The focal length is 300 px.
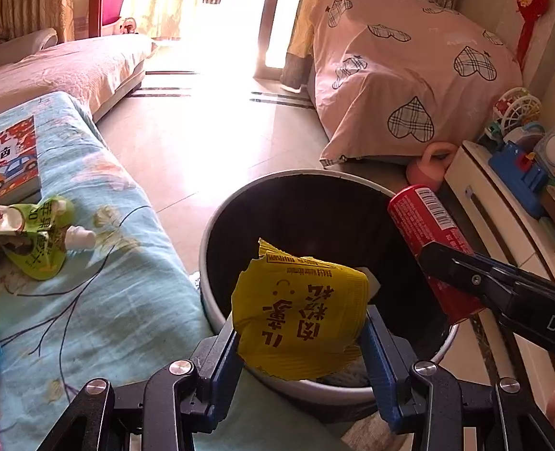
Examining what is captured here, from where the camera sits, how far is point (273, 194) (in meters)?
0.26

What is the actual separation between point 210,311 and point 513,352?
962 millimetres

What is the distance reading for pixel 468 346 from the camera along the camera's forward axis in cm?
67.8

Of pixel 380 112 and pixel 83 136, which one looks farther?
pixel 380 112

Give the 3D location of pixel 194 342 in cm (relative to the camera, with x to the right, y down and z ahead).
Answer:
(-5.0, 6.8, 15.9)

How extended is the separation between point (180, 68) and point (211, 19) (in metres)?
1.12

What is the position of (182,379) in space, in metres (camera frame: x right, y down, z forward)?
(-0.027, 0.042, 0.071)

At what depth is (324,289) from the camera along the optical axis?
96mm

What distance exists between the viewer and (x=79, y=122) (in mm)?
355

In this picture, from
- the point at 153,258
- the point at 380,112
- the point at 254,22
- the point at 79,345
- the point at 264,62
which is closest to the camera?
the point at 79,345

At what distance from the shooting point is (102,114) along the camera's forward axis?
48.58 inches

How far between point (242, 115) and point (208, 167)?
518mm

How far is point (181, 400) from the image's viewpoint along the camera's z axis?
6.8cm

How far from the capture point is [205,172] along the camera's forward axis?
1.11 m

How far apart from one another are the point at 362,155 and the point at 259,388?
1062 mm

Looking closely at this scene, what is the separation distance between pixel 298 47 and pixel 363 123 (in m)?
0.99

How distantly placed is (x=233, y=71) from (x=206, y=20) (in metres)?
1.23

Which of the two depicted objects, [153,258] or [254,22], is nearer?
[153,258]

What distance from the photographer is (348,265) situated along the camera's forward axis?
0.31m

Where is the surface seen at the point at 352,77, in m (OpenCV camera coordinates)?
(0.268, -0.554, 0.987)

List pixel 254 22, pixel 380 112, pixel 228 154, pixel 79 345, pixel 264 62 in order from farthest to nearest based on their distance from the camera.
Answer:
pixel 254 22 → pixel 264 62 → pixel 228 154 → pixel 380 112 → pixel 79 345

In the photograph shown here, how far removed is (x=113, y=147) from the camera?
3.782ft

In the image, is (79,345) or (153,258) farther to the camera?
(153,258)
